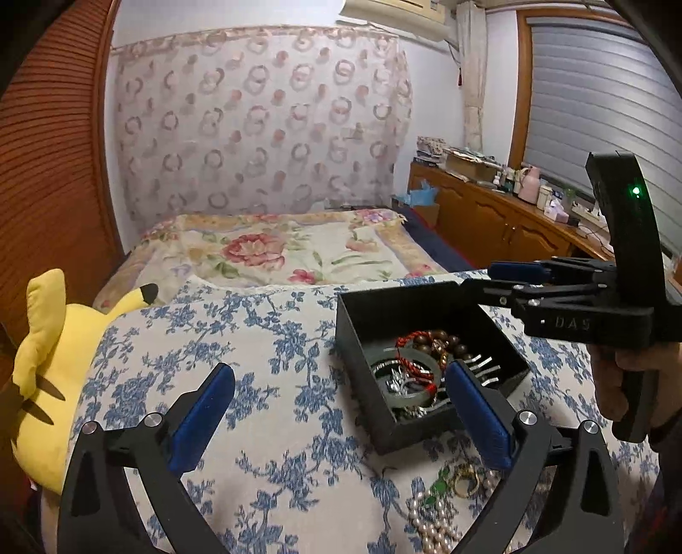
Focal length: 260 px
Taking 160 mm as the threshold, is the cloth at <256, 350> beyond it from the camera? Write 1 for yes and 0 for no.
1
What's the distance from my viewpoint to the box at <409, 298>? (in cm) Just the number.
25.0
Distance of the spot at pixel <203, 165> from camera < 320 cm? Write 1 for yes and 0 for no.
1
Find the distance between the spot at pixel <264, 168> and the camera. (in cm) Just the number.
174.4
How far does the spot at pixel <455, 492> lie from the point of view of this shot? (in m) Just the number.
0.134
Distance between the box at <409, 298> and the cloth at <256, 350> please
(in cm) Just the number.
15.7
